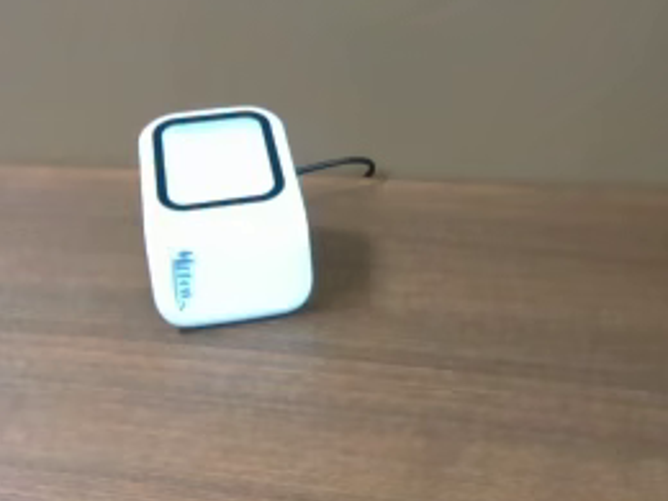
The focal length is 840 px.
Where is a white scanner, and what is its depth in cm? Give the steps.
Location: (224, 211)
Endpoints: (145, 226), (303, 203)
Apparent span = √((303 − 145)² + (226 − 203)²) = 160 px
True span ≈ 8.9 cm
Distance from the camera = focal length × true span ÷ apparent span = 840 × 8.9 ÷ 160 = 46.7 cm
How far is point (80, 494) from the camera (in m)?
0.36
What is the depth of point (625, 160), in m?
0.62
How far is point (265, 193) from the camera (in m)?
0.48
